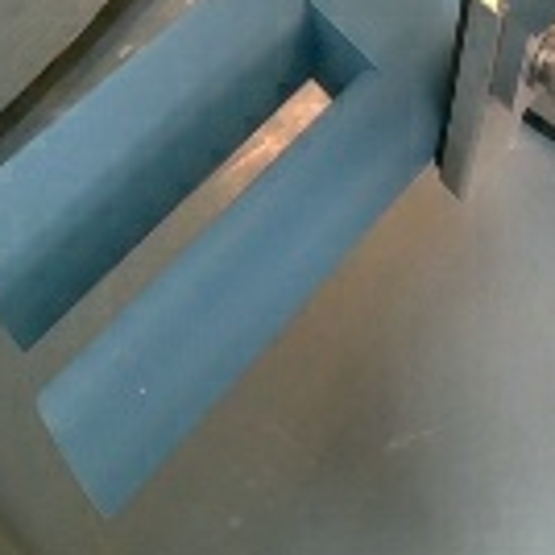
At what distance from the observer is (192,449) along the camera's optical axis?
0.708 ft

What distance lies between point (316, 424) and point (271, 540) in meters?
0.030

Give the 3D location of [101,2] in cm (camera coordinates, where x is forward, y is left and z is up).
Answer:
(27.2, 7.4, 8.7)

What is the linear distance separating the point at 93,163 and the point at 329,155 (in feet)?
0.152

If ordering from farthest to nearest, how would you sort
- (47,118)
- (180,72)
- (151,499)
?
(47,118) → (151,499) → (180,72)

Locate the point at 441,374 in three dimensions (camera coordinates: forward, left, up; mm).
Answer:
(221, -56, -25)

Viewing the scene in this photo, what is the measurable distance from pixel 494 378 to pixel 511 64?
0.126 meters

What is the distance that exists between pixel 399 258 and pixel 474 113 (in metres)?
0.118

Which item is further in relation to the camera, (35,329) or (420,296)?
(420,296)

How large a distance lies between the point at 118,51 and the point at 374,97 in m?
0.176

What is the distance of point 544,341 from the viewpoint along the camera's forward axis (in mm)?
224

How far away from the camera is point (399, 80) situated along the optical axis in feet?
0.432

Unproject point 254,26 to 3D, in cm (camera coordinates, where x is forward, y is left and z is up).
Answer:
(14.1, 0.5, 4.2)

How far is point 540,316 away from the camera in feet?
0.745

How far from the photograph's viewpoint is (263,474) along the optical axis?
0.212 metres

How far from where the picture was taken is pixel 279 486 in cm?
21.1

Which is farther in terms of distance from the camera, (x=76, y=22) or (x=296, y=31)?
(x=76, y=22)

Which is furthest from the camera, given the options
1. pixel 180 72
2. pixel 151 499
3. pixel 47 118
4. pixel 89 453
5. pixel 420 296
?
pixel 47 118

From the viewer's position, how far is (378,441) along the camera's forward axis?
21.4 centimetres

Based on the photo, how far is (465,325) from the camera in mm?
227

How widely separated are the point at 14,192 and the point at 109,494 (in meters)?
0.047

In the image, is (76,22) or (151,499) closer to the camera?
(151,499)

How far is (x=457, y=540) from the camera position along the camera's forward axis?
0.203 meters
